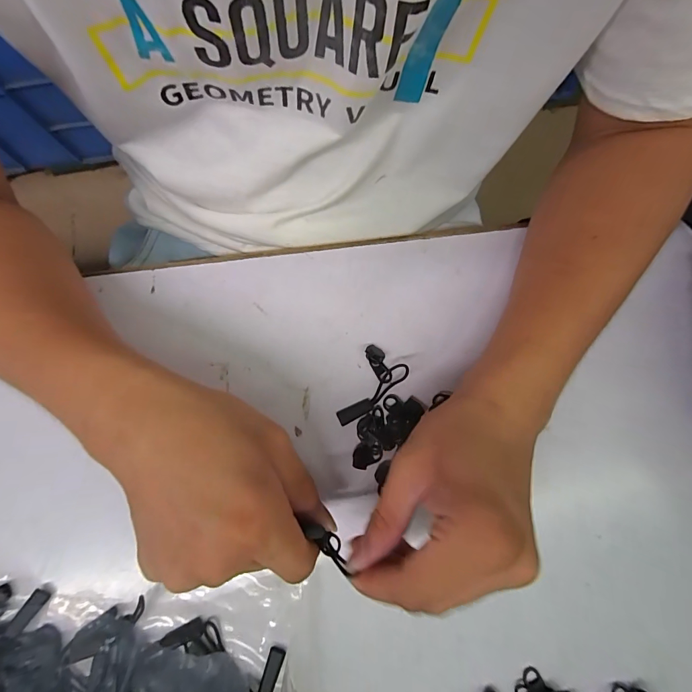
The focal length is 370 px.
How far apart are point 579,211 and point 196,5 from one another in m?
0.230

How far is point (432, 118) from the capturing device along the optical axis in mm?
261

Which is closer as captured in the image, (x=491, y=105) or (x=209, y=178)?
(x=491, y=105)

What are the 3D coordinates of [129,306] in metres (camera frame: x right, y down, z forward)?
(-0.152, -0.028, 0.261)

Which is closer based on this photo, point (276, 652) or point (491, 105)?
point (276, 652)

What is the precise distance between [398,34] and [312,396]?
20.6cm

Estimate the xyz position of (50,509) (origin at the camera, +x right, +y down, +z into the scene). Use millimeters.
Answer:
(-187, 104, 236)

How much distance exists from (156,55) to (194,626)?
1.055 feet

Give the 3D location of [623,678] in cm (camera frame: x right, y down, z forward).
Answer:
(16.6, 19.9, 22.3)

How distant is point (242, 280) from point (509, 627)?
0.283 metres

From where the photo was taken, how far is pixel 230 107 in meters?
0.246

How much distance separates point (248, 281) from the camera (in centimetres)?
26.6

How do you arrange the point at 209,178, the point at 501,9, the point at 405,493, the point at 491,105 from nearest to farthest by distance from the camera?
the point at 405,493 → the point at 501,9 → the point at 491,105 → the point at 209,178

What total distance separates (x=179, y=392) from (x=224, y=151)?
0.186 m

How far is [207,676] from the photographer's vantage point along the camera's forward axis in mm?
218

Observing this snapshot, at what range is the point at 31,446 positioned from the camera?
0.810 ft

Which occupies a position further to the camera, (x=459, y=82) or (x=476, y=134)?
(x=476, y=134)

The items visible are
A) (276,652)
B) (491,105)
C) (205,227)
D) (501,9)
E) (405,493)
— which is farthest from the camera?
(205,227)

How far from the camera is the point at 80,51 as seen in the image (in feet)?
0.599

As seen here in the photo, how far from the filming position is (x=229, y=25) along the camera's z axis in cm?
18.0

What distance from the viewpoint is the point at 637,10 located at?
17.7cm

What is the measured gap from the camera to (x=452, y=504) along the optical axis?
152 millimetres

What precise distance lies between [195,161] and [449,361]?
236 millimetres
